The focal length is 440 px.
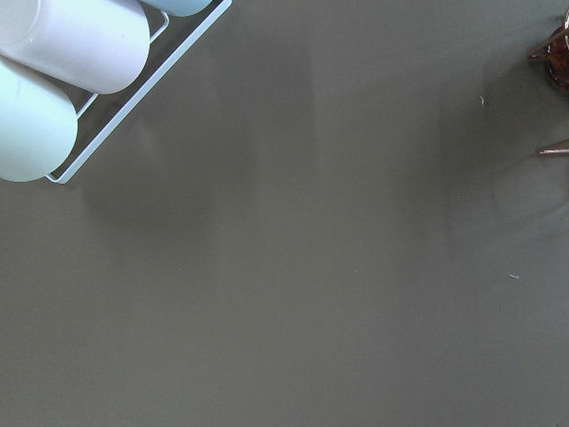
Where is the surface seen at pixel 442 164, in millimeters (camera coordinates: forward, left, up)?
(405, -145, 45)

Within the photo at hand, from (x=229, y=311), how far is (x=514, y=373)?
265 millimetres

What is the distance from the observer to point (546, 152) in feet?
1.337

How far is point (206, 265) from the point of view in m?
0.393

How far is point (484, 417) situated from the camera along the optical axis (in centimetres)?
39.5

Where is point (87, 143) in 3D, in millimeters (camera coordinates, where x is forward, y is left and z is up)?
(393, 176, 62)

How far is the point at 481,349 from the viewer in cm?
39.8

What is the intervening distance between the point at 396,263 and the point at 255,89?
0.204 meters

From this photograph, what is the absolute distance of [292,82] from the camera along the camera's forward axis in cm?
40.4

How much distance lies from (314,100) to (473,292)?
227mm

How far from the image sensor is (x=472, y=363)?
397 mm

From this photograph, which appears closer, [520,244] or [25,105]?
[25,105]

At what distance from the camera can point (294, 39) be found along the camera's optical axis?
16.01 inches

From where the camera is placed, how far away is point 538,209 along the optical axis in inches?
16.00

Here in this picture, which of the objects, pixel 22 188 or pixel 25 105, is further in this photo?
pixel 22 188

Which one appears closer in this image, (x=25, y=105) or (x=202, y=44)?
(x=25, y=105)

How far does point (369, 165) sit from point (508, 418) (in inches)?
10.30

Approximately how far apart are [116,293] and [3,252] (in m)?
0.107

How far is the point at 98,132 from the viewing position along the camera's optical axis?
1.292 feet

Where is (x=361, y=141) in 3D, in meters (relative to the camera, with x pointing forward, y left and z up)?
(0.404, -0.070, 0.066)

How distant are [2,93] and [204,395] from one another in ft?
0.924
